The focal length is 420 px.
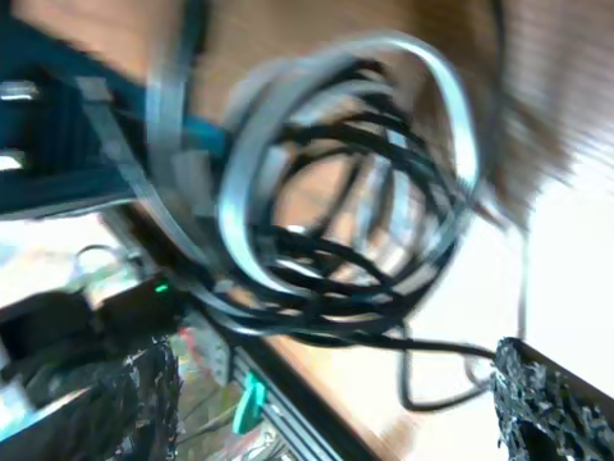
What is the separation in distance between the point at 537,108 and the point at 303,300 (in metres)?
0.112

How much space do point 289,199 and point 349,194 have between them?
0.055m

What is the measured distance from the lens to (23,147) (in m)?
0.130

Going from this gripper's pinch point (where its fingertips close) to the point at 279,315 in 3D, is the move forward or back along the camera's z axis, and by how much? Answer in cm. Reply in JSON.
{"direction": "forward", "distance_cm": 5.4}

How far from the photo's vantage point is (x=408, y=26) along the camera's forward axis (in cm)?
17.7

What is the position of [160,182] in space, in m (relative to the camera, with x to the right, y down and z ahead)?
(-0.047, -0.015, 0.135)

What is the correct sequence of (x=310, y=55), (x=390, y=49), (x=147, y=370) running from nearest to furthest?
1. (x=147, y=370)
2. (x=390, y=49)
3. (x=310, y=55)

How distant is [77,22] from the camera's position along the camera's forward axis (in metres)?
0.442

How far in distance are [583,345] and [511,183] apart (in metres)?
0.074

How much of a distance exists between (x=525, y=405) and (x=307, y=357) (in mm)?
271

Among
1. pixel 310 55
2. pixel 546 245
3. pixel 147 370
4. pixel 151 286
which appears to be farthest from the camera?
pixel 151 286

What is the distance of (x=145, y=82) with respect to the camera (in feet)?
1.232

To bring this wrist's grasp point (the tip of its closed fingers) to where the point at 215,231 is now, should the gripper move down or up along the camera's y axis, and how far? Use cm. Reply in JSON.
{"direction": "up", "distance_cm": 3.4}

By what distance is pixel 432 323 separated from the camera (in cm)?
22.3

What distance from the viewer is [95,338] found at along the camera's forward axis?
1.212ft

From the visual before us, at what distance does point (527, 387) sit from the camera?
7.2cm

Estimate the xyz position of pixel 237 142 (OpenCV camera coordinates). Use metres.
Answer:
(-0.022, -0.027, 0.130)

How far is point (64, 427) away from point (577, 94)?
6.71 inches

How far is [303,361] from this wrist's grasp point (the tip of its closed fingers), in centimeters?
25.3

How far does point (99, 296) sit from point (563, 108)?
1.513 feet

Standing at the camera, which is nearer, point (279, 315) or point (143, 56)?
point (279, 315)

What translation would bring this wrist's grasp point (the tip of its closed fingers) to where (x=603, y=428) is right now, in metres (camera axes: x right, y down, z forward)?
(0.037, -0.007, -0.039)

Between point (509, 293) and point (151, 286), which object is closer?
point (509, 293)

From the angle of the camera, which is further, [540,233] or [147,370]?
[540,233]

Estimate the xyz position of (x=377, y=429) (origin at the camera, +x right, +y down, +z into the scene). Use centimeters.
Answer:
(5.1, 14.2, 29.4)

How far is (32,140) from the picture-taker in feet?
0.429

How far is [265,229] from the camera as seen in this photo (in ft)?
0.453
